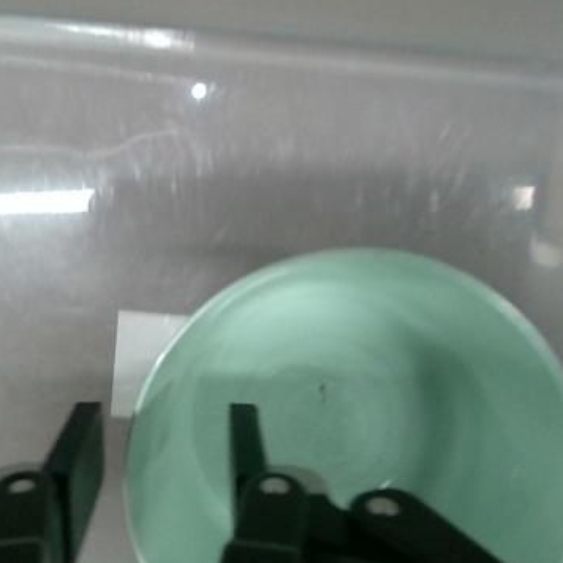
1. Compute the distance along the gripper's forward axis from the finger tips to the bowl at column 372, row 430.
Roughly 4.0 cm
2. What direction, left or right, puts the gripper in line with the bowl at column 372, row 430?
Right
